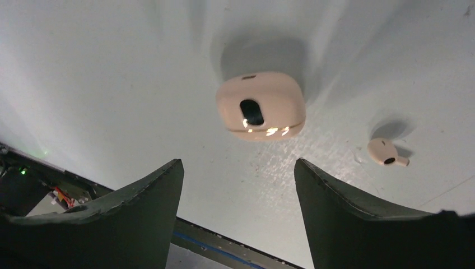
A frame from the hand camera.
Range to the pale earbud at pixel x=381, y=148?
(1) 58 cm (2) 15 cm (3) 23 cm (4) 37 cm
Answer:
2
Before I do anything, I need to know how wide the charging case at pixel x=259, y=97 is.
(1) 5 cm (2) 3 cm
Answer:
1
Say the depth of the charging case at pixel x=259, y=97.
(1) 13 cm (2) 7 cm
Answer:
1
